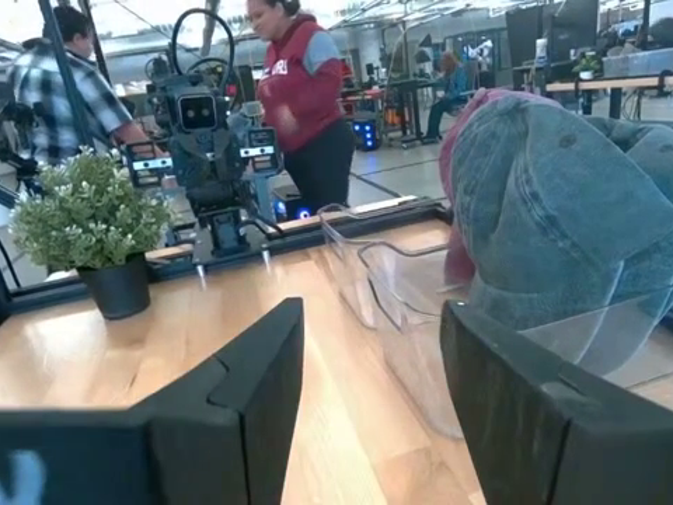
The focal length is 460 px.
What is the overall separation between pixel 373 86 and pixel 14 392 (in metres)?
5.43

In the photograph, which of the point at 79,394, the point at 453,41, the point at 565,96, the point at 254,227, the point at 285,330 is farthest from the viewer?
the point at 453,41

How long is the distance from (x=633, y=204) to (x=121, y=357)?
52.2cm

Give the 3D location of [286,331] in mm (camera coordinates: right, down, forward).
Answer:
(-9, 14, 83)

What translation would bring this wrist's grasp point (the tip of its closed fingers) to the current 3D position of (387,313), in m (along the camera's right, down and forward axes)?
(0.032, 0.031, 0.257)

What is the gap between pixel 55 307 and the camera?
2.311 ft

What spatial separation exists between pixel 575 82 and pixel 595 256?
405.1cm

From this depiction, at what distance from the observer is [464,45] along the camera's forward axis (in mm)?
5117

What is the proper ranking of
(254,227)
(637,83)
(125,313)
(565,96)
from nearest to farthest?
(125,313) → (254,227) → (637,83) → (565,96)

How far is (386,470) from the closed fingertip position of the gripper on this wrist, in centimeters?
24.6

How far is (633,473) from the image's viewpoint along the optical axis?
0.05 m

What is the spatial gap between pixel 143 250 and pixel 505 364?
0.61 m

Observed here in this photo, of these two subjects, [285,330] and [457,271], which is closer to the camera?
[285,330]

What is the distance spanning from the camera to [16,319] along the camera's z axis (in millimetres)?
687

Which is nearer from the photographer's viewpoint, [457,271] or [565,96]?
[457,271]

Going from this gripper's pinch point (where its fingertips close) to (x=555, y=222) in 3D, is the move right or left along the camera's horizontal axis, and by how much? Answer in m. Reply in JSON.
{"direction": "right", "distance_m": 0.127}

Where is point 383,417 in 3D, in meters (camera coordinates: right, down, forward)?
(0.038, 0.133, 0.367)

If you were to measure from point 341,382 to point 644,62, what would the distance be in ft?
12.93

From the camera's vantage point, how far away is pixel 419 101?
17.693 ft

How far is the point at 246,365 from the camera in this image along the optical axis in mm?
70

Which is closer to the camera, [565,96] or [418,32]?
[565,96]

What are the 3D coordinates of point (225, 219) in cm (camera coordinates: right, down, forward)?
(-18.3, -5.4, 74.4)

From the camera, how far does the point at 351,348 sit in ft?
1.53

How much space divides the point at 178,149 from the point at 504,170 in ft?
1.32

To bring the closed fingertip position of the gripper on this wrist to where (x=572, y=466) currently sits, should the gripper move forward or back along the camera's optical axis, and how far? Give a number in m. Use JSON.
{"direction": "back", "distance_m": 0.051}

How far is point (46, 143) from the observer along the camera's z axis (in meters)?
1.89

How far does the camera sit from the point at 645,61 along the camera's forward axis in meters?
3.27
